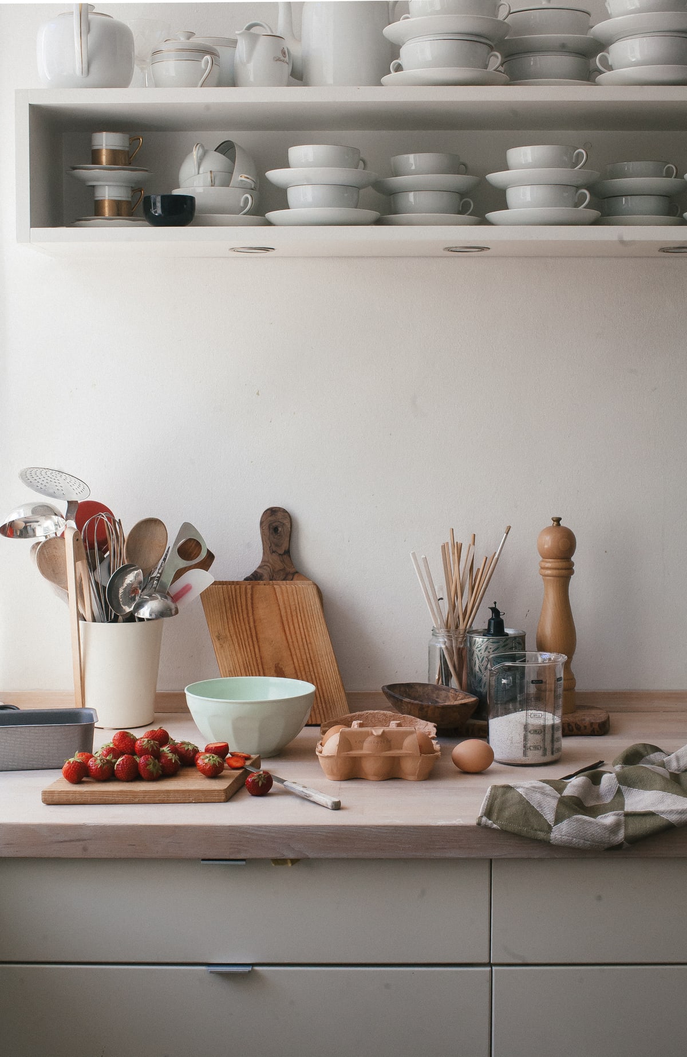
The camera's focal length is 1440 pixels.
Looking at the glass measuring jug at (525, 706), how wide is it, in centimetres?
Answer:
About 9.1 centimetres
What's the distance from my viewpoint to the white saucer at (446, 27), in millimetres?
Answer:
About 1793 millimetres
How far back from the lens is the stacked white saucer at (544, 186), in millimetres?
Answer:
About 1833 millimetres
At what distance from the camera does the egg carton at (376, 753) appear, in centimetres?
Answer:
About 171.3 centimetres
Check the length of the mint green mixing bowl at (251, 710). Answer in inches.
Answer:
About 5.8 inches
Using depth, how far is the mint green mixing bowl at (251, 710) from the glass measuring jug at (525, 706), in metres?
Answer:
About 0.342 metres
